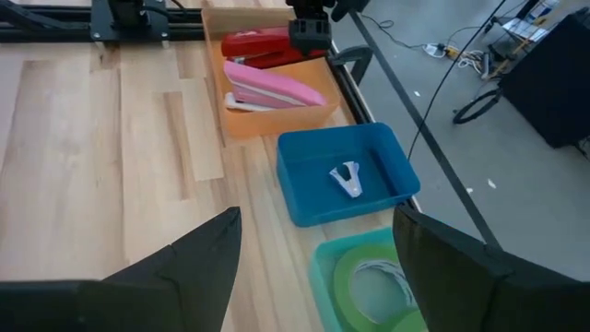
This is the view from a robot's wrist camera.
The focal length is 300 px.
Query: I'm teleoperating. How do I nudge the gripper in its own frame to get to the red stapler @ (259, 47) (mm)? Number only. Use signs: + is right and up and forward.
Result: [-66, 69, 435]
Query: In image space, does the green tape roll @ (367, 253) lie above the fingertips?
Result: no
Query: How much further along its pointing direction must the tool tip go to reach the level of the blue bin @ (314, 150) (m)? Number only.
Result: 0.352
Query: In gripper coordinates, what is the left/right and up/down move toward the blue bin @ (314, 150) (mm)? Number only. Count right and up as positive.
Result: [23, -84]
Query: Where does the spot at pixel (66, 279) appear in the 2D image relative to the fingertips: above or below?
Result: below
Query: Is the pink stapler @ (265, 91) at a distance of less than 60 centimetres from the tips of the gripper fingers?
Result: yes
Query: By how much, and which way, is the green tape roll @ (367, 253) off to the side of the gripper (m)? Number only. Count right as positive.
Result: 0.088
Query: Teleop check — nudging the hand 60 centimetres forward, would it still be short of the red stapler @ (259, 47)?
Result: no
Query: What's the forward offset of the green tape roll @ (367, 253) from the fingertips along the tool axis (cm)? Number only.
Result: 23.6
